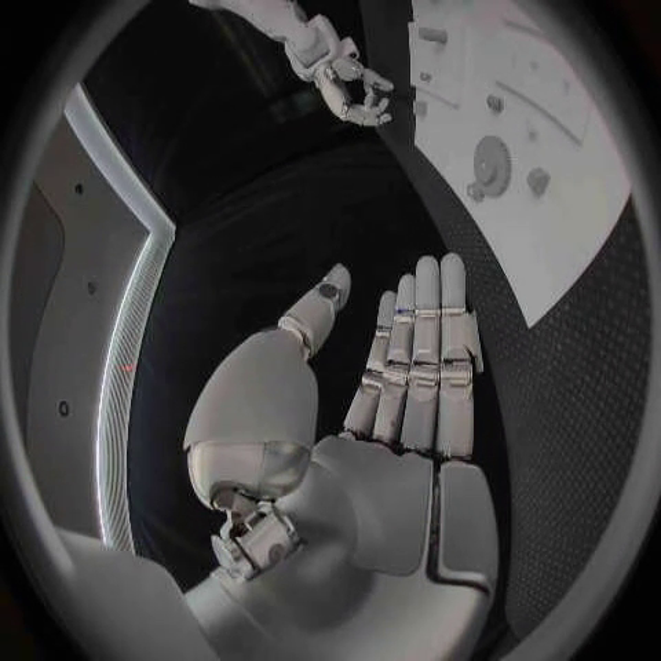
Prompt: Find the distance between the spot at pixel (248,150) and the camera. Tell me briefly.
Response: Around 994 millimeters.

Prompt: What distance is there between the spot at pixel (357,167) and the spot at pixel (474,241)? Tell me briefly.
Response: I get 1035 millimeters.

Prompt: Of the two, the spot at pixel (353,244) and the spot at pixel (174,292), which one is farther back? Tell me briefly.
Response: That would be the spot at pixel (174,292).

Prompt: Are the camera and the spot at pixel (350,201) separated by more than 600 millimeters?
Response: yes

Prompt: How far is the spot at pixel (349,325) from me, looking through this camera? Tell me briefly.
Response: Somewhere near 644 millimeters.

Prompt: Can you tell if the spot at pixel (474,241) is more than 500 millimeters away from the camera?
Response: no

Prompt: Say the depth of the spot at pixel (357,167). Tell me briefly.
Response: About 989 millimeters.

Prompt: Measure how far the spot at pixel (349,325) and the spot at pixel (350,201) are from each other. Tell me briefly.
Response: 570 millimeters or so.

